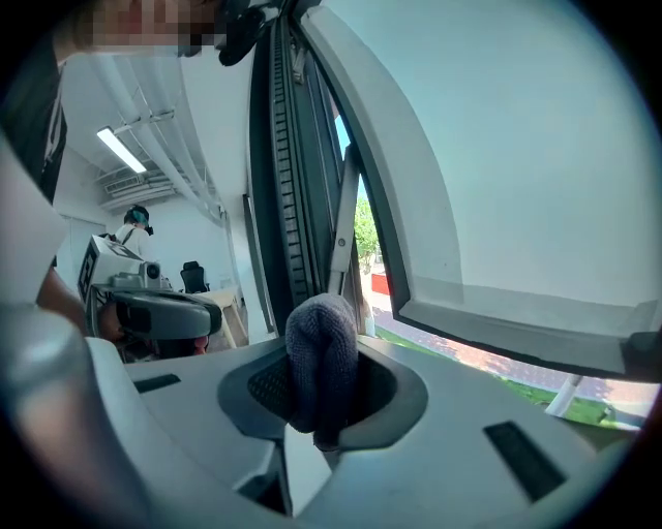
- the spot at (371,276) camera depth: 26.5 cm
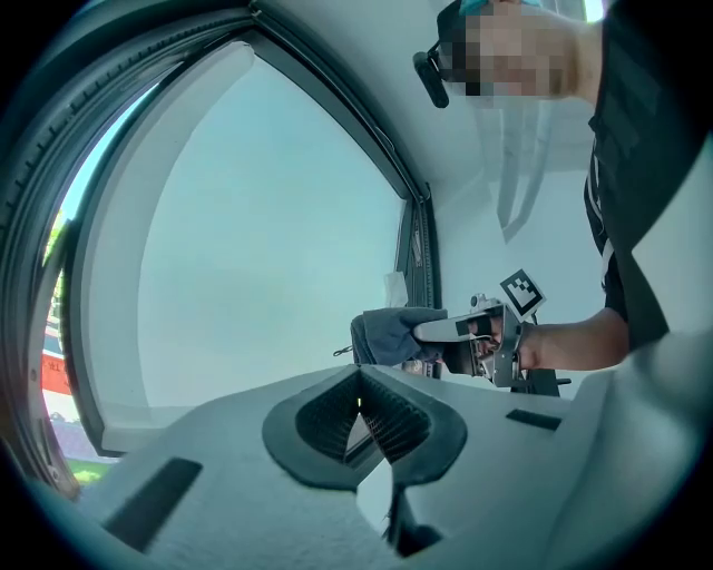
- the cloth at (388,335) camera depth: 22.1 cm
